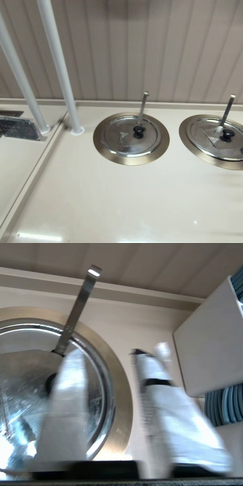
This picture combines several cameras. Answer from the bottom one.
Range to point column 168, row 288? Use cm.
48.3 cm
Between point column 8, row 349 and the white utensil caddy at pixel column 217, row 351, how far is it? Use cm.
32.2 cm
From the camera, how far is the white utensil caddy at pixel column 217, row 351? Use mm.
364 mm
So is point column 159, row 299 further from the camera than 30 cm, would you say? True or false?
true
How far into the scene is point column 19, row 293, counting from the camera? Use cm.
35.6 cm
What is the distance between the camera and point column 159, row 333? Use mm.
456 mm
